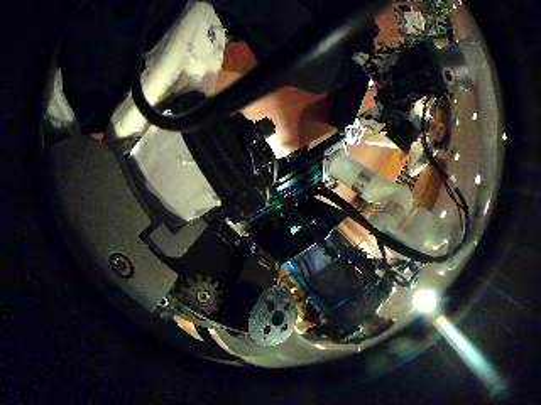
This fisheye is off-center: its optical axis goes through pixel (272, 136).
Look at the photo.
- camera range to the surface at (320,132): 285mm.
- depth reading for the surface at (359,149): 2164mm.
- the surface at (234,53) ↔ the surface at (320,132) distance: 235mm.
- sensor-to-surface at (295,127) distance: 242mm.
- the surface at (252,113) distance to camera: 193mm.
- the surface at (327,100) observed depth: 256mm.
